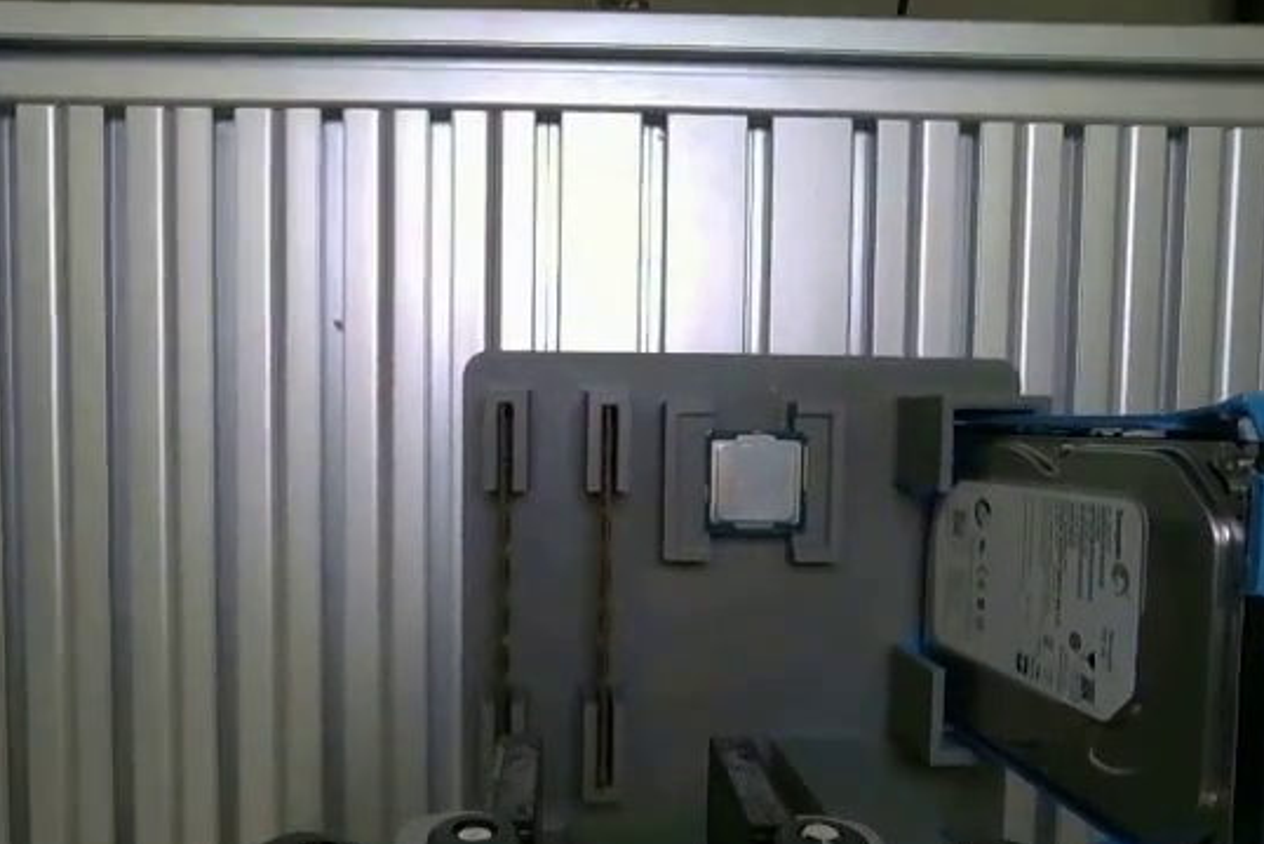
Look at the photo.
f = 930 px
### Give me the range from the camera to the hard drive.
Roughly 9.6 inches

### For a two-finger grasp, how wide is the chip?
Roughly 1.3 inches

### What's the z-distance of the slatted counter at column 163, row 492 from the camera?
Roughly 13.6 inches

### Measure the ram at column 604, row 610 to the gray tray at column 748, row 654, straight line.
Roughly 2.2 inches

